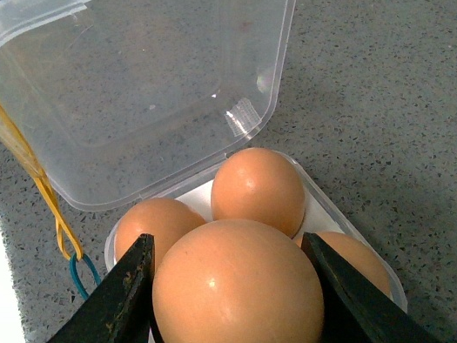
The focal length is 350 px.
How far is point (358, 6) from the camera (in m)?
0.302
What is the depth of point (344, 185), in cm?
20.0
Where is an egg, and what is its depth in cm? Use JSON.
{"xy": [238, 296], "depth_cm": 6.8}
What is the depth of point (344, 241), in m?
0.123
